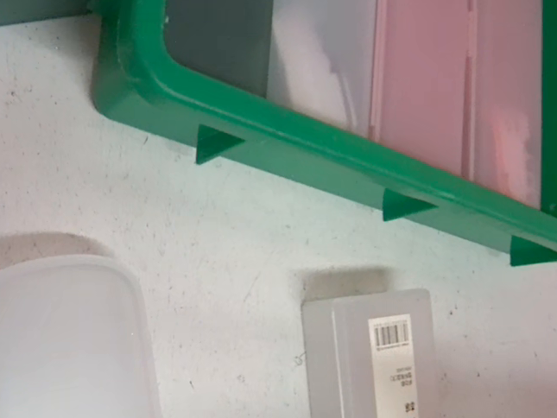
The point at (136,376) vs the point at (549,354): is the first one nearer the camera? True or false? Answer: true
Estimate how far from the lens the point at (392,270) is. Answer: about 14 in
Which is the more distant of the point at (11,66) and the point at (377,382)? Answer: the point at (377,382)
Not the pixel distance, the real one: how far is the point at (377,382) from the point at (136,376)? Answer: about 5 in
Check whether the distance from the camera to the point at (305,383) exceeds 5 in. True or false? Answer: true
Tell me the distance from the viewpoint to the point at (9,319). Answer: about 8 in
